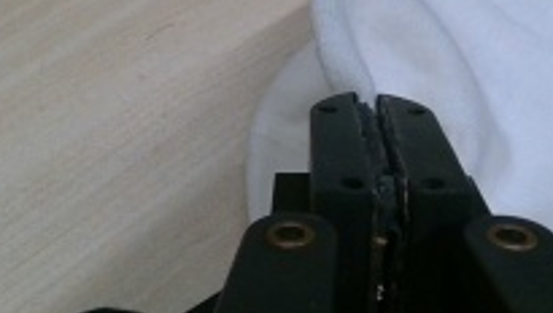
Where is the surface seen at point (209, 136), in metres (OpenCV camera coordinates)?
(-0.017, -0.005, 0.151)

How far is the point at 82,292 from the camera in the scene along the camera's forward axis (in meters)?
0.13

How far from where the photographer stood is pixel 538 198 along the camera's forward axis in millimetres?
126

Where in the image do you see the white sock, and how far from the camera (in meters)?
(540, 6), 0.152 meters

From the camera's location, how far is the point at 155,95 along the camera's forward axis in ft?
0.51

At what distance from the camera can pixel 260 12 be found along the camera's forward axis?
170 mm

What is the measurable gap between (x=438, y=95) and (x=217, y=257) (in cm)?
6.3

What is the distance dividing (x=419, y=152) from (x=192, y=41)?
3.85 inches

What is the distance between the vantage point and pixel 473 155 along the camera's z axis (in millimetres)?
113

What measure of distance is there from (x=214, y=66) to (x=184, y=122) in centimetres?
1.9

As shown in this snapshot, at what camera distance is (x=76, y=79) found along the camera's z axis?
0.15 metres

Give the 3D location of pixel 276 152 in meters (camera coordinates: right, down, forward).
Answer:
(0.000, -0.001, 0.144)

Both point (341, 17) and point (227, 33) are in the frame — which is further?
point (227, 33)

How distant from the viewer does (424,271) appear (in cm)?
7.4

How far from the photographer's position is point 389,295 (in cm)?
8.0

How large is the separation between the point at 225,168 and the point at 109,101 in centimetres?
3.5

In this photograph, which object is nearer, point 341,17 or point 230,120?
point 341,17

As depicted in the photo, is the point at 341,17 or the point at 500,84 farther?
the point at 500,84
